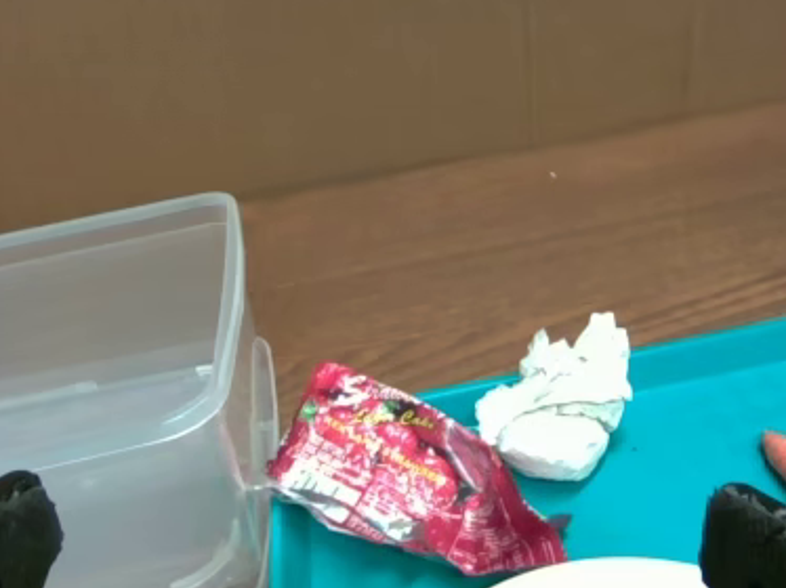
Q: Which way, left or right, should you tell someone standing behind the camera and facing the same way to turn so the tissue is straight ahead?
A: right
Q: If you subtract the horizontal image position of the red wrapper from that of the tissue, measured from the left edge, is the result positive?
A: yes
